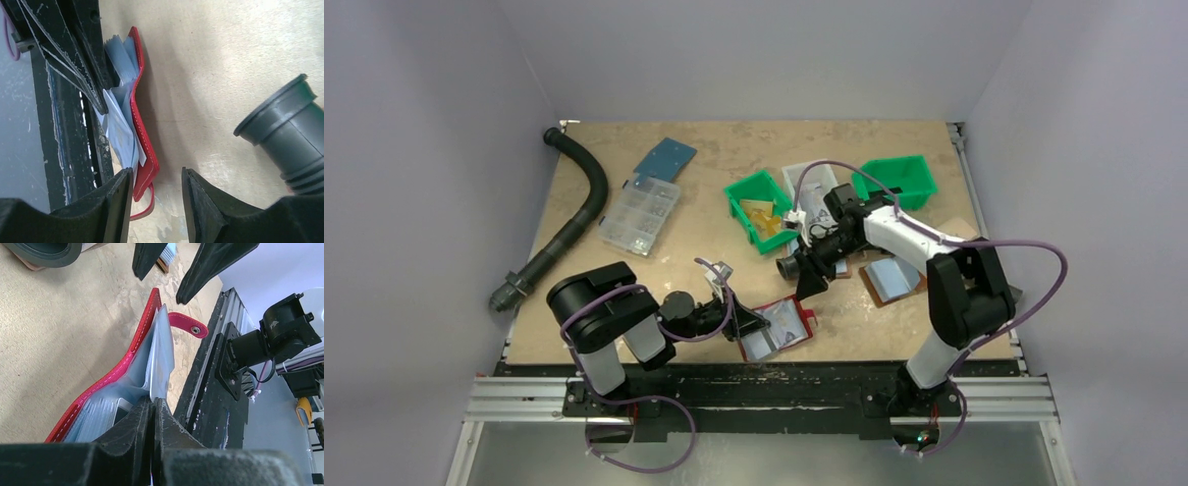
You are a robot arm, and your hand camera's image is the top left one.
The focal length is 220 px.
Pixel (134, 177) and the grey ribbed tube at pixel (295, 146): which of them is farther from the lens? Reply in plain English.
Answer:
When pixel (134, 177) and the grey ribbed tube at pixel (295, 146) are compared by camera distance, the farther is pixel (134, 177).
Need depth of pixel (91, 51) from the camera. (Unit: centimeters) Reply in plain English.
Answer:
The depth of pixel (91, 51) is 17.4 centimeters.
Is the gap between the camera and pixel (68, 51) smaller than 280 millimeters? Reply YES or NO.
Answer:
YES.
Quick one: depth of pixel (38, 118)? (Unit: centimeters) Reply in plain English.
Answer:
In this image, the depth of pixel (38, 118) is roughly 36.5 centimeters.
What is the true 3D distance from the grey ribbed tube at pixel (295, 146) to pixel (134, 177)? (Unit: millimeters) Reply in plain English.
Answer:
distance from the grey ribbed tube at pixel (295, 146) to pixel (134, 177) is roughly 119 millimeters
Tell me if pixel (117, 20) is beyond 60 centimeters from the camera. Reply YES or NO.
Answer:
NO.
